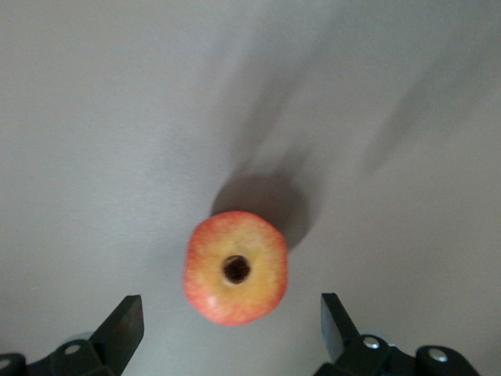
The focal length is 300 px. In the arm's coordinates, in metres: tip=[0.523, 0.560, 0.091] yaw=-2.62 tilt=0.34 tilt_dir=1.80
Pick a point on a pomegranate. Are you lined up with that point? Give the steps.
Pomegranate: at (235, 265)
Where the gripper would land: (239, 264)
Error right in the image ≈ -0.003 m
Error up in the image ≈ -0.002 m
Image right, in the arm's axes = (cos(yaw), sin(yaw)) = (cos(-2.62), sin(-2.62)) = (-0.867, -0.498)
Image up, in the arm's axes = (-sin(yaw), cos(yaw)) = (0.498, -0.867)
Move = error right · image right + error up · image up = -0.003 · (-0.867, -0.498) + (-0.002) · (0.498, -0.867) = (0.002, 0.003) m
Target = tip + move = (0.523, 0.560) + (0.002, 0.003) = (0.525, 0.563) m
Distance to move = √(0.002² + 0.003²) = 0.004 m
Lined up (within 0.02 m)? 0.004 < 0.02, so yes
